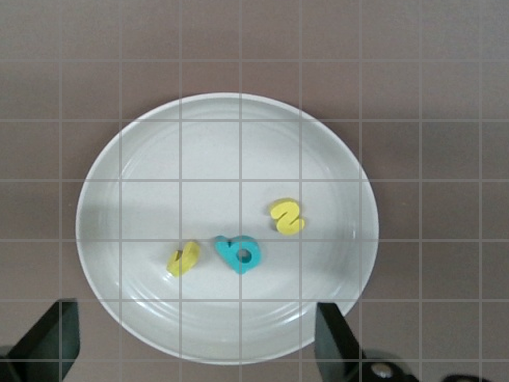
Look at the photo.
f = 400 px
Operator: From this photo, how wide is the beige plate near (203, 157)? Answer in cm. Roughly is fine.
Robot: 20
